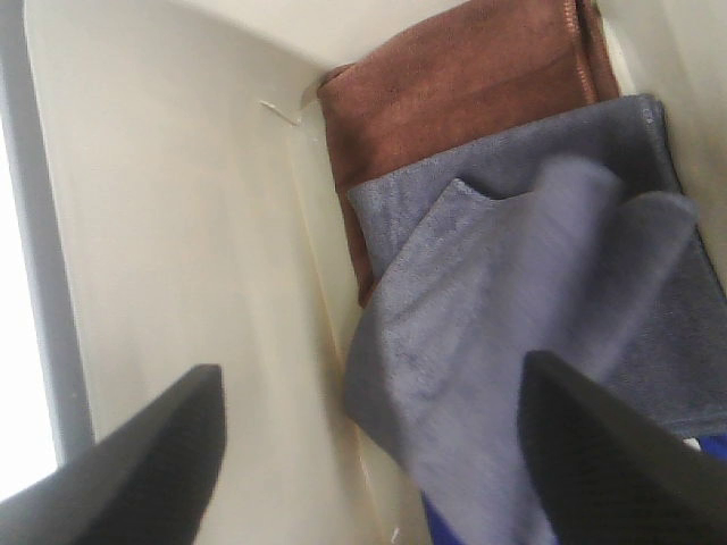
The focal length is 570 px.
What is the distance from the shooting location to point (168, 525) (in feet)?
0.294

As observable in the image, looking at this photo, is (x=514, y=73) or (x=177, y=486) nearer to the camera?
(x=177, y=486)

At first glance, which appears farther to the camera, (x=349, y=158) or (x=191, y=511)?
(x=349, y=158)

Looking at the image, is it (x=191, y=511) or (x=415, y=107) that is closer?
(x=191, y=511)

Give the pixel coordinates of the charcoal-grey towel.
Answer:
[511, 319]

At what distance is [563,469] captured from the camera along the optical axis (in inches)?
3.88

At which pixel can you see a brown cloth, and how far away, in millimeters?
[454, 80], 337 millimeters

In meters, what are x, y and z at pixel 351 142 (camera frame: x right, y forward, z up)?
(-0.008, 0.353, 0.069)

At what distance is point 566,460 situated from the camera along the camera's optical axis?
0.097m

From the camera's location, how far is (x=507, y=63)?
329 mm

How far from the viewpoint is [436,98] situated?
340 mm

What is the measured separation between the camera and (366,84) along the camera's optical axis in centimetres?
35.0

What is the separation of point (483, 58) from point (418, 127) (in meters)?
0.054

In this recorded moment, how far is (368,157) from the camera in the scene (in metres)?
0.349

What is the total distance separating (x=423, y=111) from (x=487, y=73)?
1.68 inches

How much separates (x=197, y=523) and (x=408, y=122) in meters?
0.279

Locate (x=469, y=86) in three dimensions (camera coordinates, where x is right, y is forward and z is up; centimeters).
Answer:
(6.2, 33.5, 9.8)

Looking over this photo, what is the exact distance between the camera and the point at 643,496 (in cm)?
7.3

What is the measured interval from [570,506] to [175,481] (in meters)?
0.066
